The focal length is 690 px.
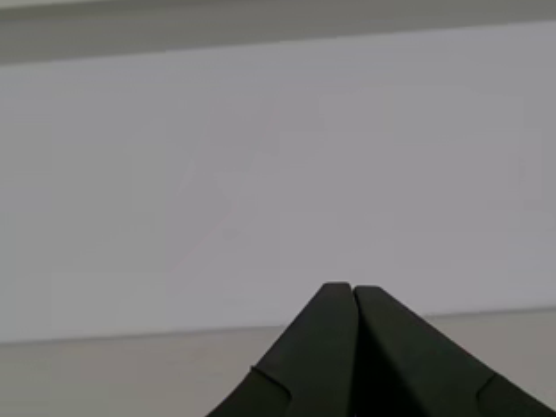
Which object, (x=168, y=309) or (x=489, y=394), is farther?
(x=168, y=309)

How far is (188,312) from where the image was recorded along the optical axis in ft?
1.84

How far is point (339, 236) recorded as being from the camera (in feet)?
1.73

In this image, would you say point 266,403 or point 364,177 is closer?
point 266,403

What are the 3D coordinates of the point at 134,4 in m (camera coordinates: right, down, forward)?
(-0.094, -0.134, 0.450)

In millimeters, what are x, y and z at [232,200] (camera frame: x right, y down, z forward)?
(-34, -6, 515)

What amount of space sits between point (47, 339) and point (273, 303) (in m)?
0.19

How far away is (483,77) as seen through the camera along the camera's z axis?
0.47m

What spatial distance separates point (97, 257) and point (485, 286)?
11.99 inches

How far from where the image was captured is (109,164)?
50.5 cm

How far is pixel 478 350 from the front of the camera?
52.0 cm

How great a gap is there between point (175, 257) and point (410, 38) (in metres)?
0.24

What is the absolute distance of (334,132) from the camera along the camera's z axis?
489 mm

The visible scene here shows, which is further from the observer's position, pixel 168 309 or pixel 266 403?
pixel 168 309

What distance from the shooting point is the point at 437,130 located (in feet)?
1.59

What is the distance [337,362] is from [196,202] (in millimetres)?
446

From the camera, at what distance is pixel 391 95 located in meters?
0.47

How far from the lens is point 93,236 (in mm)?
532

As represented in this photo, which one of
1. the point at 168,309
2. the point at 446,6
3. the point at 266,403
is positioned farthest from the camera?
the point at 168,309

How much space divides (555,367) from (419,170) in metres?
0.17

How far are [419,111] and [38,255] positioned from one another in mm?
310

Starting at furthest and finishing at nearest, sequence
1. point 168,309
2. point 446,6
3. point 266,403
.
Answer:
point 168,309
point 446,6
point 266,403

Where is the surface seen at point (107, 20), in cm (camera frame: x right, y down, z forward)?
(-11.3, -12.5, 45.6)
